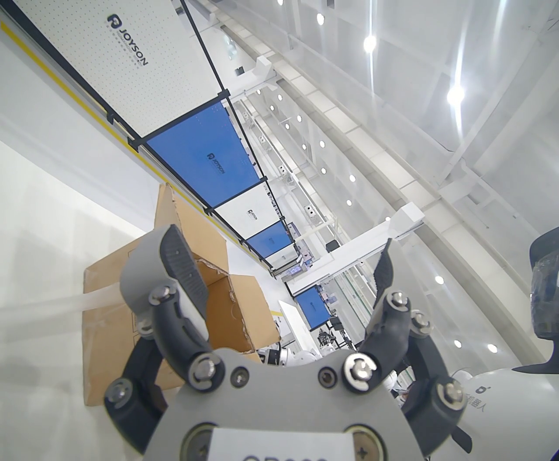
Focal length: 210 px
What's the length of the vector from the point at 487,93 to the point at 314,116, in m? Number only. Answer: 4.342
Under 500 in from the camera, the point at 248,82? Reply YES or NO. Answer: YES
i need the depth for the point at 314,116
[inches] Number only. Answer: 246.0
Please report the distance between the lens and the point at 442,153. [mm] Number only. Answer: 3914
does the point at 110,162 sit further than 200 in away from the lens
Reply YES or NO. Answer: NO
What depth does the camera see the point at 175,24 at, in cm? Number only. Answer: 158.4
